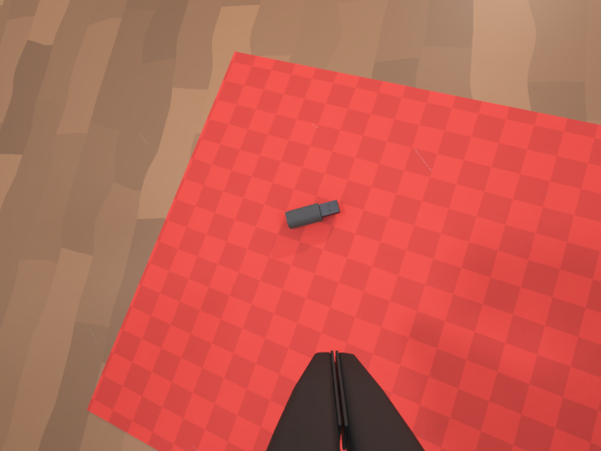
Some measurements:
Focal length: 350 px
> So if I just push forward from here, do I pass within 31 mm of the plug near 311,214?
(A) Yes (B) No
(A)
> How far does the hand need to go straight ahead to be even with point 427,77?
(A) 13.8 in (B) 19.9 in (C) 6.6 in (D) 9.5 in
(C)
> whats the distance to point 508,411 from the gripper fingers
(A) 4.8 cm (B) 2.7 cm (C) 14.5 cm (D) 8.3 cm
(C)
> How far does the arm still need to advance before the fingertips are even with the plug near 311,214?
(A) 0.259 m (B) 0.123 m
(B)
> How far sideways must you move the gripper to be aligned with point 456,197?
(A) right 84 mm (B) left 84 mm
(A)
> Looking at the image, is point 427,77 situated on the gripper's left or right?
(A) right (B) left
(A)
